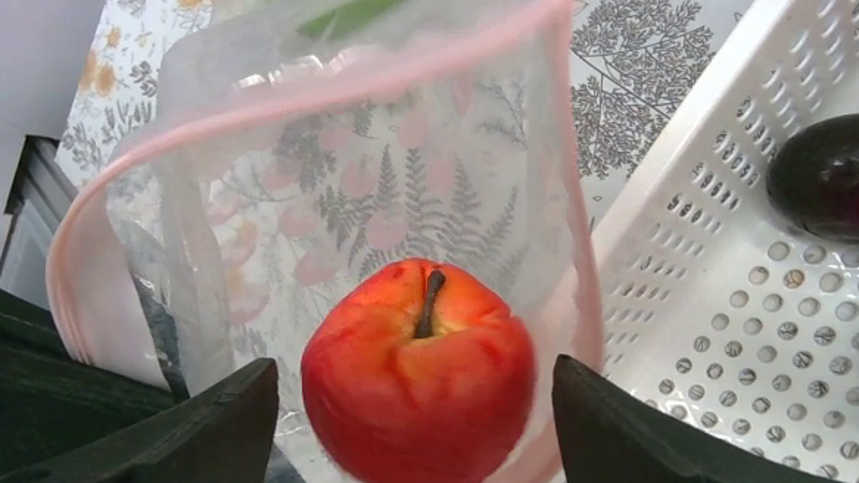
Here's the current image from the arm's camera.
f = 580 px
Q1. Counting items across the picture from one side, which side, right or left, should you count from for the apple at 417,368 to be counted after the eggplant? Format: JSON
A1. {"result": "right"}

Q2. From the camera's view, can you rule out the eggplant being to the right of the apple? Format: JSON
A2. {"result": "no"}

Q3. Is there more horizontal room between the white basket at 749,327 and the right edge of the photo than between it and the left edge? Format: JSON
A3. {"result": "no"}

Q4. To set a cup down right next to the white basket at 749,327, which side of the image should it go on, left or right? Format: JSON
A4. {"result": "right"}

Q5. Scanning this photo from top to bottom, which do you reach first, the eggplant or the apple? Format: JSON
A5. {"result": "the eggplant"}

Q6. For a loop over y counting down from height-1 in top-left-origin pixel coordinates, which is reached first, the apple or the eggplant? Format: JSON
A6. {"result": "the apple"}

